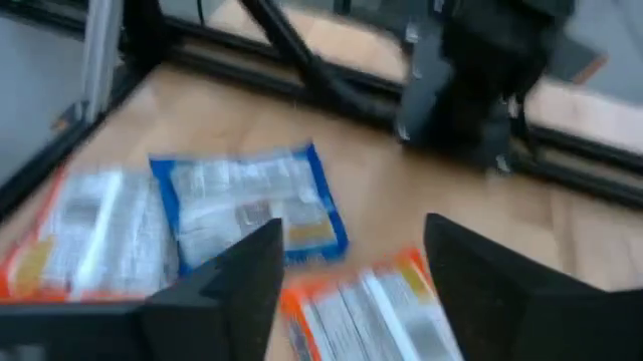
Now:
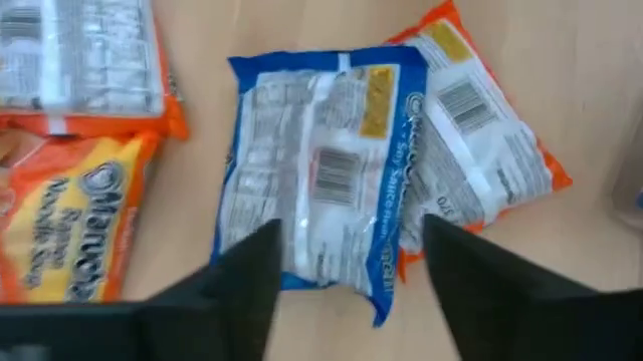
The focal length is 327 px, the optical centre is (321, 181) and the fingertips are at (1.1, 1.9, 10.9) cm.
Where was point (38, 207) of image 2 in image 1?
out of view
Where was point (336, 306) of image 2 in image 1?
out of view
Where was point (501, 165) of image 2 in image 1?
out of view
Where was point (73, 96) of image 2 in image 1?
[103, 282]
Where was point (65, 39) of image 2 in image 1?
[113, 231]
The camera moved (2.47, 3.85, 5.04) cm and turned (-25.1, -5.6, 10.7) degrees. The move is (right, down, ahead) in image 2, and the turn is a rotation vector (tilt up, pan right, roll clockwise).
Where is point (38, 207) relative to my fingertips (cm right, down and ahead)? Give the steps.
In image 1: out of view, so can't triangulate
Depth by eye: about 17.6 cm
Right of the camera: about -15.5 cm
Down from the camera: about 1.4 cm
Offset = (right, down, depth) - fingertips = (-15.5, 1.4, 17.6) - (1.1, 1.9, 10.9) = (-16.6, -0.5, 6.7) cm
If I closed now, would that point be between the fingertips? no
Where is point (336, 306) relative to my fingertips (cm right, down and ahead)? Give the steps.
In image 1: out of view, so can't triangulate
Depth by eye: about 20.1 cm
Right of the camera = (x - centre x) * depth / focal length = (336 - 321) * 20.1 / 327 = 0.9 cm
Down from the camera = (y - centre y) * depth / focal length = (306 - 181) * 20.1 / 327 = 7.7 cm
Offset = (right, down, depth) - fingertips = (0.9, 7.7, 20.1) - (1.1, 1.9, 10.9) = (-0.2, 5.8, 9.2) cm
If I closed now, would that point be between the fingertips? no
